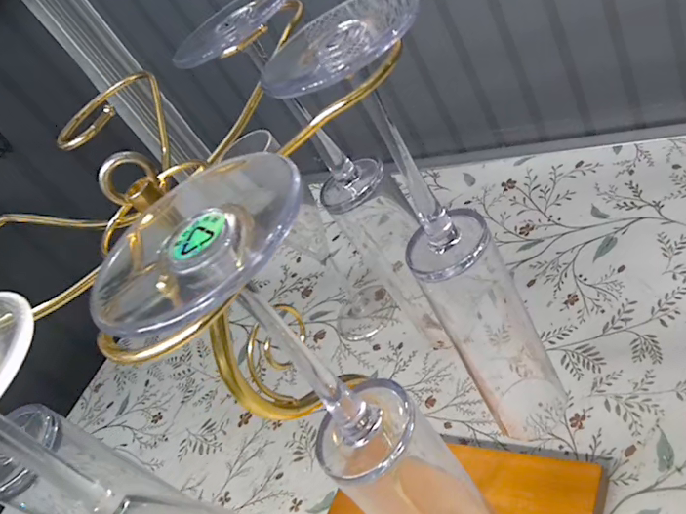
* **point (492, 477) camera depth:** 0.47 metres
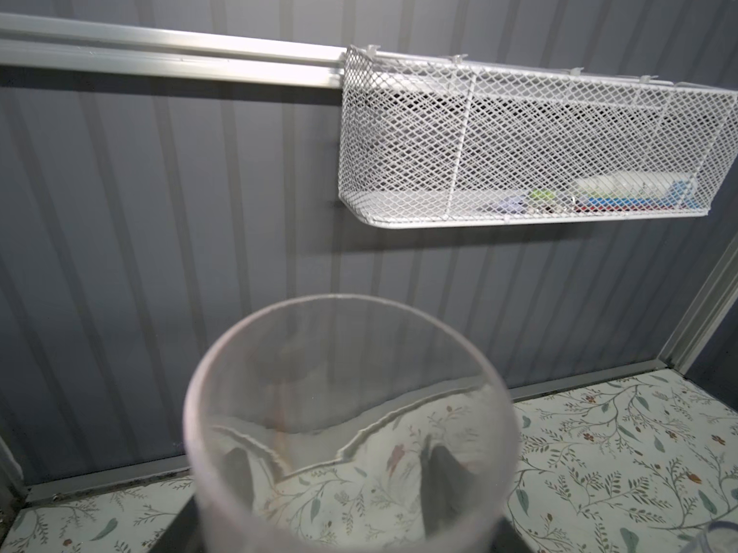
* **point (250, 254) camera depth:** 0.36 metres
